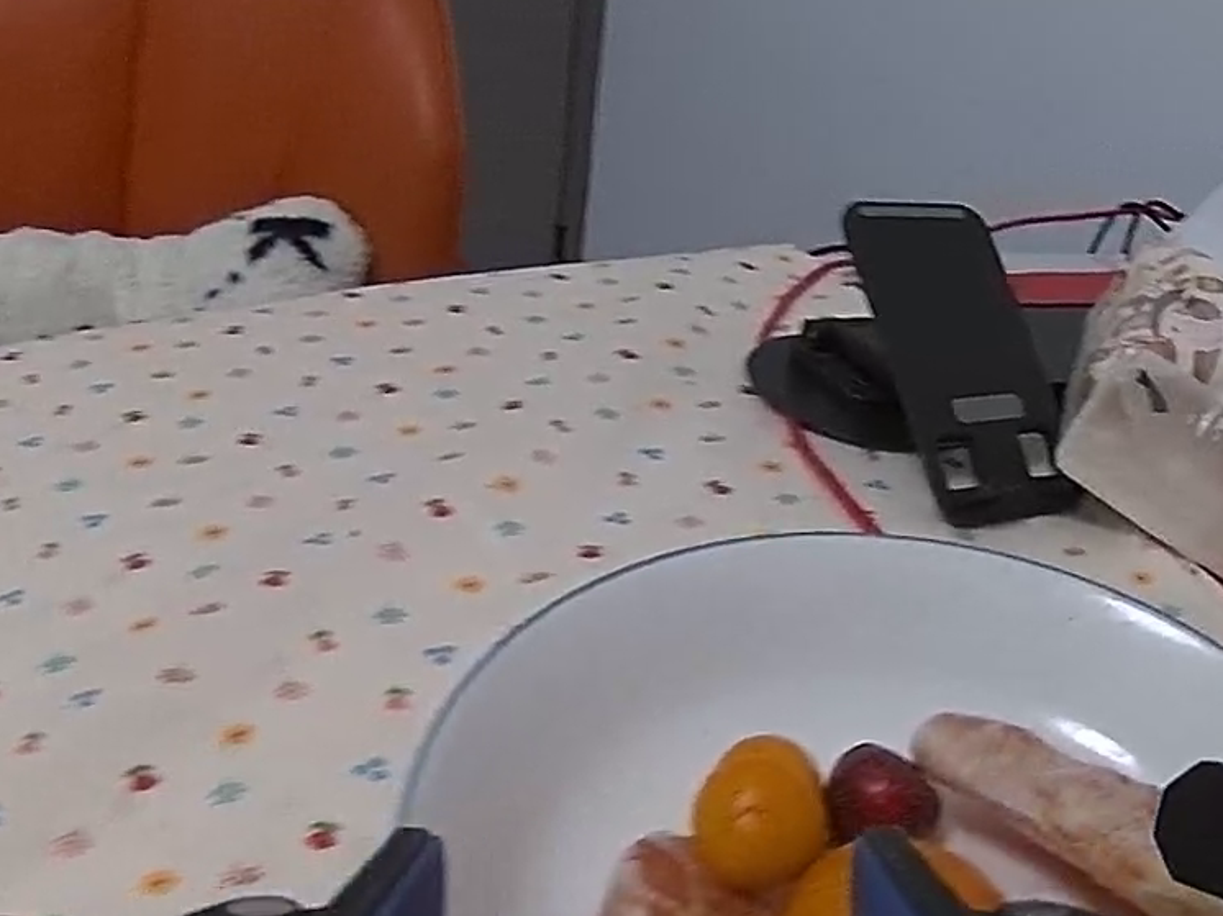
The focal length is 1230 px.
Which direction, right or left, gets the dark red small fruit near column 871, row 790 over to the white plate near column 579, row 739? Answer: Left
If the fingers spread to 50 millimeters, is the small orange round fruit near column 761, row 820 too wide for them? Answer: No
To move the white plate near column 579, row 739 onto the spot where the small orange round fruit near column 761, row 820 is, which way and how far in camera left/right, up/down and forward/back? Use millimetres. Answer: Right: 34 millimeters, down: 10 millimeters, back: 31 millimeters
